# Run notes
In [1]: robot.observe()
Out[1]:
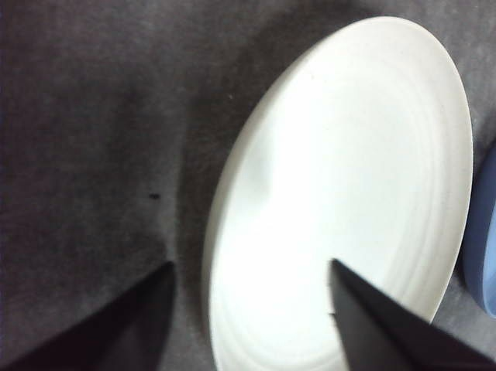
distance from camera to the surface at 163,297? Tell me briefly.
It's 0.105 metres away.

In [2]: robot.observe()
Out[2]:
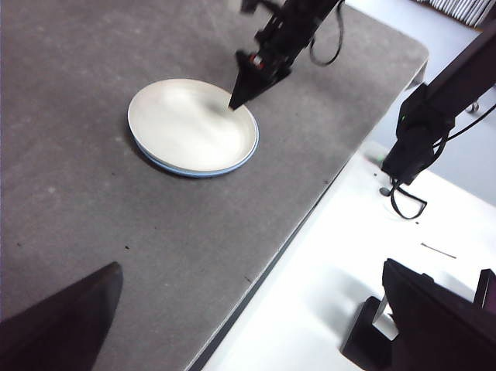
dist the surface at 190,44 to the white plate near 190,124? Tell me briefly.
Close to 0.257 metres.

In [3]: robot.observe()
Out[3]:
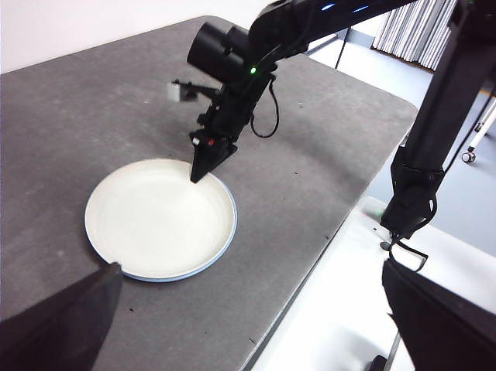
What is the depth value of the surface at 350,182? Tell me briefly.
Looks like 0.711 metres.

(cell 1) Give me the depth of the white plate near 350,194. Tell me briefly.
Depth: 0.196 metres.

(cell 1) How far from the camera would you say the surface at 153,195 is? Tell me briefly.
The depth is 0.124 metres.

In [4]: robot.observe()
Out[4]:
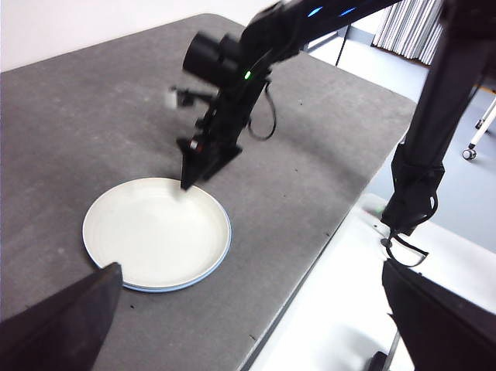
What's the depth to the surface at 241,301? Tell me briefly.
I'd estimate 0.484 metres.

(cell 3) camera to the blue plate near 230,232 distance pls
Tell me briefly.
Close to 0.546 metres.

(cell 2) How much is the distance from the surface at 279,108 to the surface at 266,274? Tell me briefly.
They're about 0.340 metres apart.

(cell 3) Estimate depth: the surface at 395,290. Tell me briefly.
About 0.110 metres from the camera.

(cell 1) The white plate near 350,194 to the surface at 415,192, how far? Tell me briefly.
Somewhere around 0.073 metres.

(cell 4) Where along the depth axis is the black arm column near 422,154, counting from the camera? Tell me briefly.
Looks like 0.537 metres.

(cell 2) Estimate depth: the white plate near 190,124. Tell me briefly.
0.590 metres or so.

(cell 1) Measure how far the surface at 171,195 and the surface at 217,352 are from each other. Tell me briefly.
Somewhere around 0.062 metres.

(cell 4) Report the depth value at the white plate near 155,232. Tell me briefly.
Roughly 0.538 metres.

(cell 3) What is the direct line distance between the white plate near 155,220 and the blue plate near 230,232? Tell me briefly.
I'd say 0.119 metres.

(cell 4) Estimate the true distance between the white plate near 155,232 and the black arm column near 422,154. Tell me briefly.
It comes to 0.423 metres.

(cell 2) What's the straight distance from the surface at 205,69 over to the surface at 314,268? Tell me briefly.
Estimated: 0.453 metres.

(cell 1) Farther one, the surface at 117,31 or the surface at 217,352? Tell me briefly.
The surface at 217,352 is the farther one.

